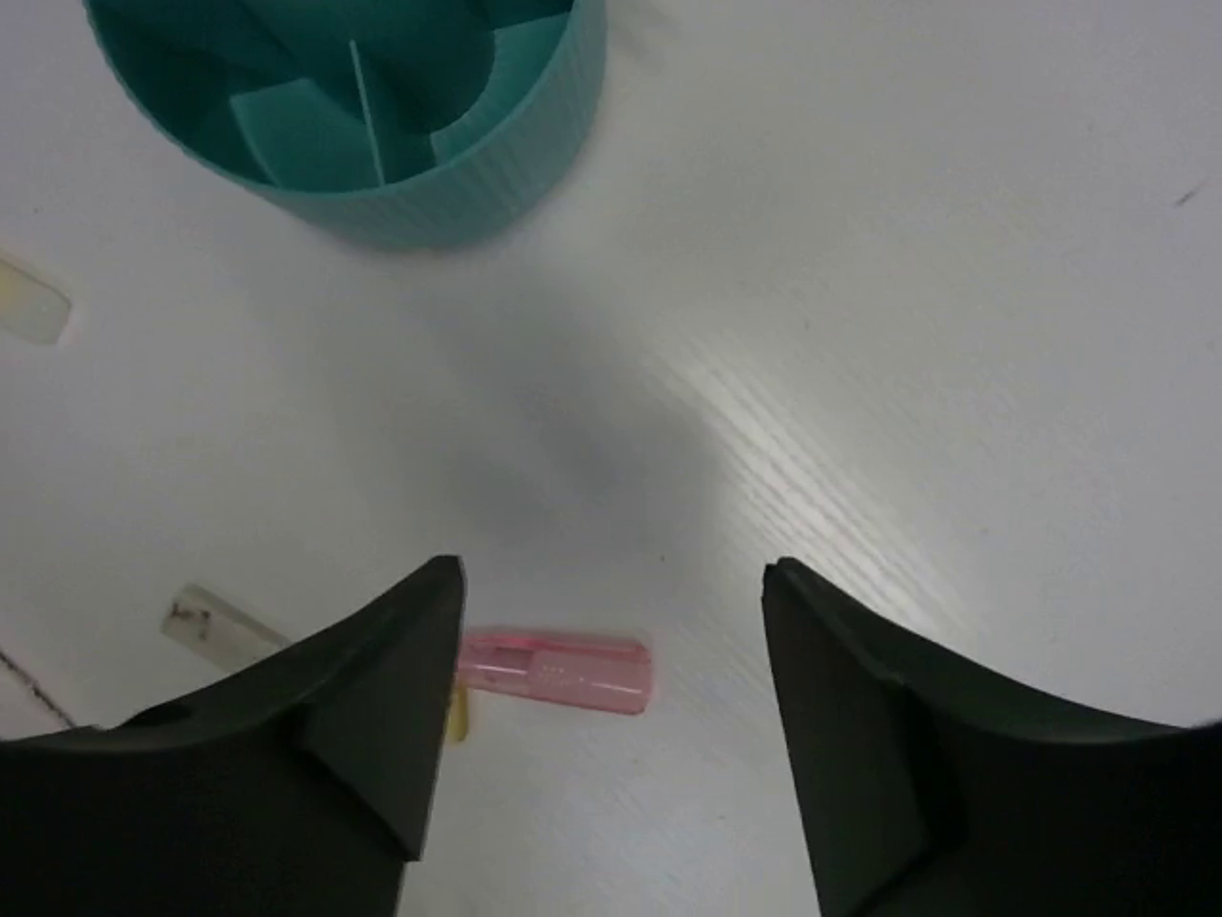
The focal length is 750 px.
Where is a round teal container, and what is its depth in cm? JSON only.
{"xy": [401, 123], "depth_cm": 23.7}
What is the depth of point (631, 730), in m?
0.31
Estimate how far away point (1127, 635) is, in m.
0.29
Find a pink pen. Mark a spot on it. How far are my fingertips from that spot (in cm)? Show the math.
Where the fingertips would meet: pixel (610, 577), depth ≈ 14.9 cm
Pink pen: pixel (600, 673), depth ≈ 30.0 cm
Forward = object depth − fingertip depth = 30.0 − 14.9 = 15.1 cm
Right of the fingertips ≈ -0.7 cm
Down from the fingertips ≈ 6.1 cm
Straight-line distance = √(forward² + right² + down²) = √(15.1² + (-0.7)² + 6.1²) = 16.3 cm
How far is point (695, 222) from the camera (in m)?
0.30
